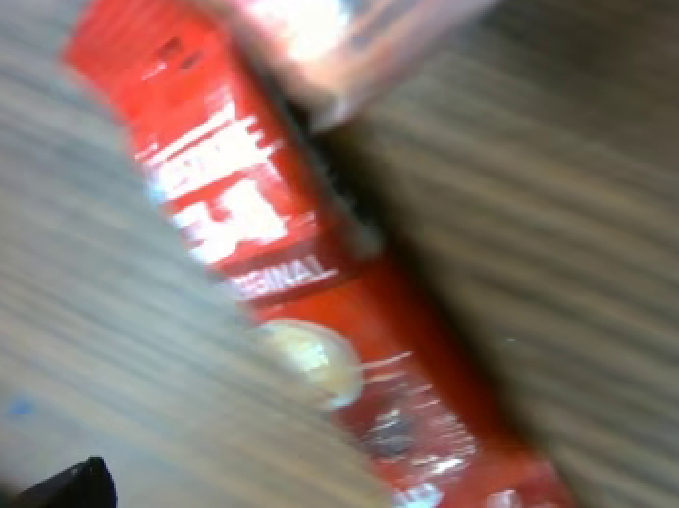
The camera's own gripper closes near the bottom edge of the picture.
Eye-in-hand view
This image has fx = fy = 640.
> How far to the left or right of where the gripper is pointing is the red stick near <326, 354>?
0.013 metres left or so.
